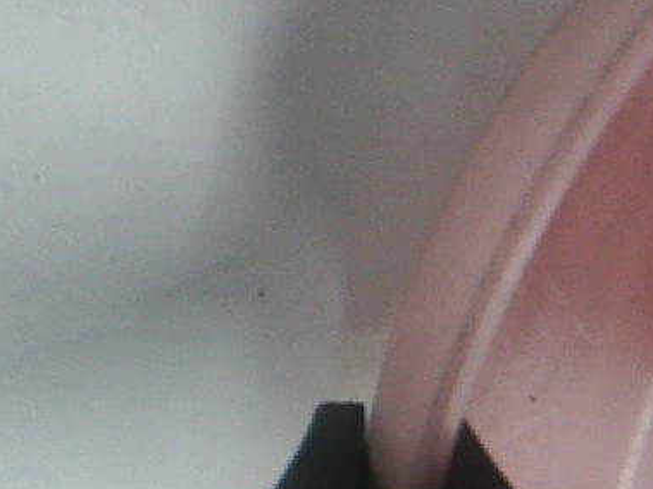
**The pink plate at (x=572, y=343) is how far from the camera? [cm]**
11.8

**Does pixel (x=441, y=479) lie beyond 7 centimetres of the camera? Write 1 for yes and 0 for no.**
1

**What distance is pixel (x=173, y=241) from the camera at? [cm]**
13.3

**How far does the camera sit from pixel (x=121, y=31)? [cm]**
12.0

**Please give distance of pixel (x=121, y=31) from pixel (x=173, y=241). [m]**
0.032

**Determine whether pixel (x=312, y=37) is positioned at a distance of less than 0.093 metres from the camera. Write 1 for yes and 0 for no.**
0

